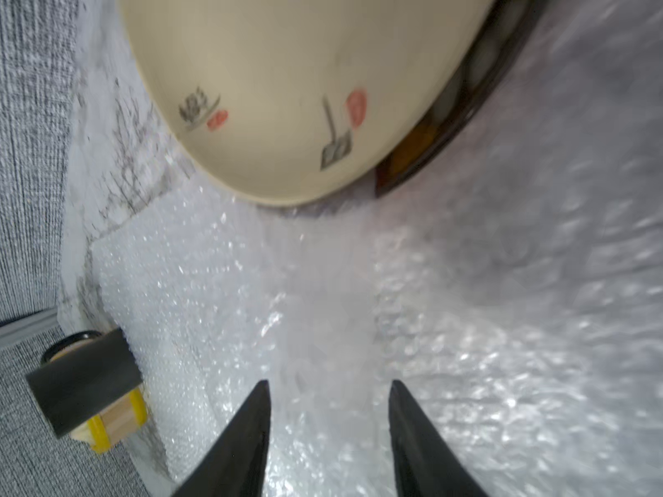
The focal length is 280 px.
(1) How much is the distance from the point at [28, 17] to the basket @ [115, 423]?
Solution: 18.3 inches
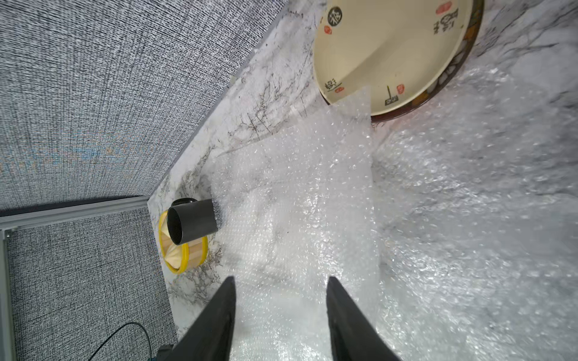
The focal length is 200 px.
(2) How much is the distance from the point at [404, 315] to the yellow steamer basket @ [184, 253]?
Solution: 18.4 inches
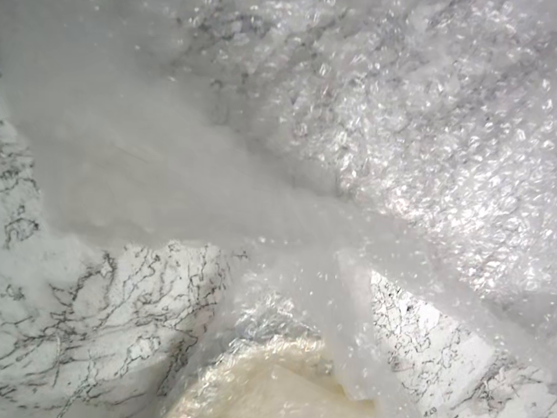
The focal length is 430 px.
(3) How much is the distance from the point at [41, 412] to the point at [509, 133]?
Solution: 11.6 inches
